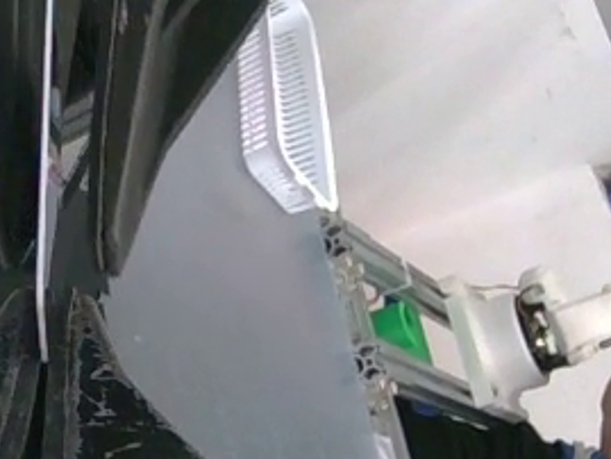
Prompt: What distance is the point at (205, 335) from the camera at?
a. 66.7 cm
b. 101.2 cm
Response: a

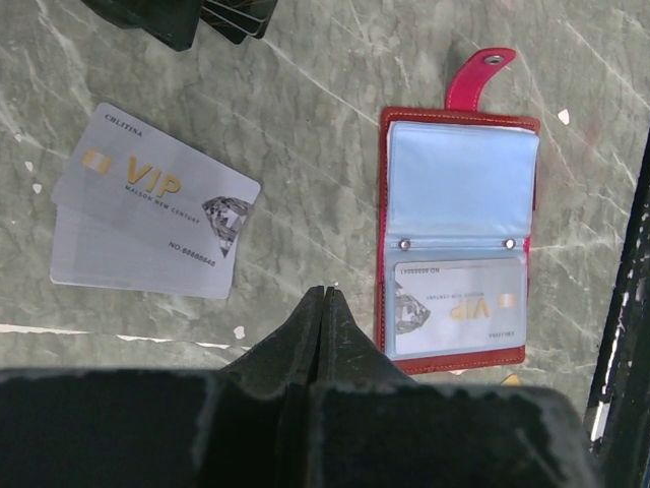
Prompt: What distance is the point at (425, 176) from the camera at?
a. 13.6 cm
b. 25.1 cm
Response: b

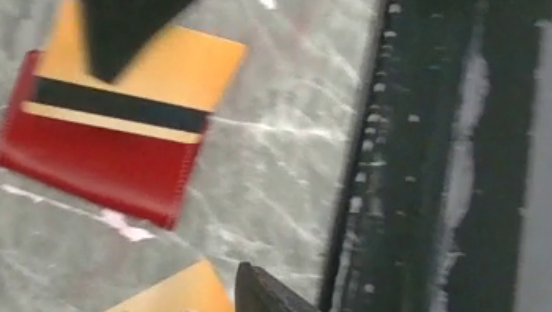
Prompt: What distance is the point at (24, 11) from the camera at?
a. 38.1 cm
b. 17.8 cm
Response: a

